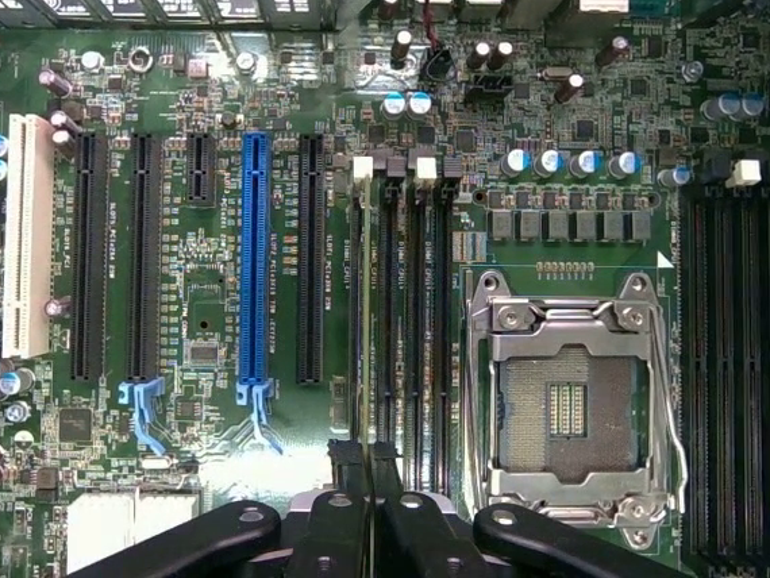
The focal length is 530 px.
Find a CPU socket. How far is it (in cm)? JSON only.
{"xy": [569, 396], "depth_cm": 19.6}
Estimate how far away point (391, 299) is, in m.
0.198
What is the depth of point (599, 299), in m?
0.198
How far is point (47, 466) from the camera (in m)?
0.196
